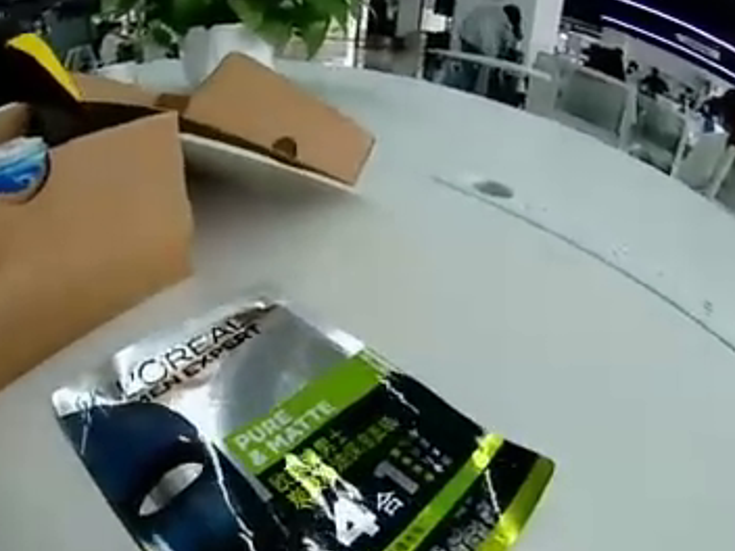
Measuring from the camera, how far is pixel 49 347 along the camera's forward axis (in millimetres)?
161

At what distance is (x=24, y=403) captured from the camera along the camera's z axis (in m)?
0.139

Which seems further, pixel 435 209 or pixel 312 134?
pixel 435 209

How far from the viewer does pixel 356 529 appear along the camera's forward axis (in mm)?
117

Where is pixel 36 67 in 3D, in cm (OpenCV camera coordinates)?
(-13.1, -9.9, 13.3)

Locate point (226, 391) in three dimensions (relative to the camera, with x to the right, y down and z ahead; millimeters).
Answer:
(-53, 43, 157)

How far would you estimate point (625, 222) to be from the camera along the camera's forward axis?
1.285 ft

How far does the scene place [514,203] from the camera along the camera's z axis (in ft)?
1.190

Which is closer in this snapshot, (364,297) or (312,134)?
(364,297)

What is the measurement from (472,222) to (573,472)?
8.04 inches

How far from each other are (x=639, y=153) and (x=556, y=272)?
2541 millimetres

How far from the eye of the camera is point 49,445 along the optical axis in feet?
0.411

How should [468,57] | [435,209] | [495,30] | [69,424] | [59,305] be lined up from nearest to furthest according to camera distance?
[69,424] < [59,305] < [435,209] < [468,57] < [495,30]

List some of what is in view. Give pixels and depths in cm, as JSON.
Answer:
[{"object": "round white table", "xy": [679, 439], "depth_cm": 16.5}, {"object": "box", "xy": [32, 261], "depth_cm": 14.2}]

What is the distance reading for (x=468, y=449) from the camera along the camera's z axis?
0.148m

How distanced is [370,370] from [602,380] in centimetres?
11.7

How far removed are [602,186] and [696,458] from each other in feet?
1.317

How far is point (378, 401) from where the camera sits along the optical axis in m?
0.162
